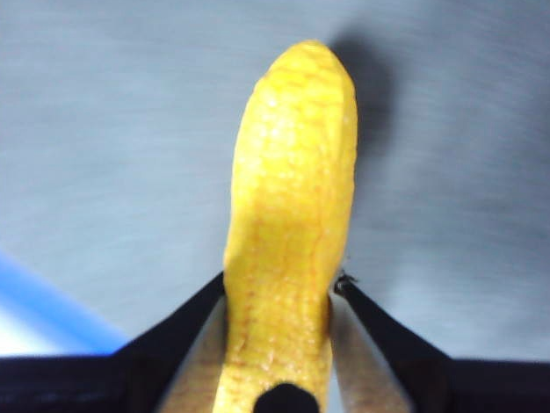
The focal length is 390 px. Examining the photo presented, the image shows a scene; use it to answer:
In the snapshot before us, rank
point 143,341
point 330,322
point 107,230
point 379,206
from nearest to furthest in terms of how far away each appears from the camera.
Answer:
point 143,341 → point 330,322 → point 379,206 → point 107,230

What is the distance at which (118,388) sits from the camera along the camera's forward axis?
2.79 inches

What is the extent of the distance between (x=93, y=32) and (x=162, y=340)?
11.8 cm

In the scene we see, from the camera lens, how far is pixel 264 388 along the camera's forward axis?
0.371 ft

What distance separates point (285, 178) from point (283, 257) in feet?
0.072

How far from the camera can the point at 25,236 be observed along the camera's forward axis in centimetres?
17.9

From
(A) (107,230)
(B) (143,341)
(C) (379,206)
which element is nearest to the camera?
(B) (143,341)

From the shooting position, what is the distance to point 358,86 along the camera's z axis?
13.6 cm

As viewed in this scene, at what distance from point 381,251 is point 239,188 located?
0.066m

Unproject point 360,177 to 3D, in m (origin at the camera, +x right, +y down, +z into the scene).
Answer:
(0.031, -0.010, 0.144)

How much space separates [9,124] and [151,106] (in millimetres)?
64

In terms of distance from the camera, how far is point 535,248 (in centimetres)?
13.9

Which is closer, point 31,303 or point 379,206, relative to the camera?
point 379,206

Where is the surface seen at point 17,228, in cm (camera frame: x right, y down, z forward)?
(-11.5, 1.0, 17.9)

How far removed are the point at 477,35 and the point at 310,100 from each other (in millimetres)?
64

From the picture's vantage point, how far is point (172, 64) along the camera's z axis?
145 millimetres

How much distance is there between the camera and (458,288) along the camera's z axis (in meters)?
0.147

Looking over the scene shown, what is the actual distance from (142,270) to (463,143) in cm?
13.6

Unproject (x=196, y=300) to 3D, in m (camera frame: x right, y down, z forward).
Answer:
(-0.022, 0.026, 0.109)

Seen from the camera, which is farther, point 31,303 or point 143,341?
point 31,303

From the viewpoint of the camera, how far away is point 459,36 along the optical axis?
12.6 centimetres

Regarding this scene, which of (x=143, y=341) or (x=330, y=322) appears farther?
(x=330, y=322)

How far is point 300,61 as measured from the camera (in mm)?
108
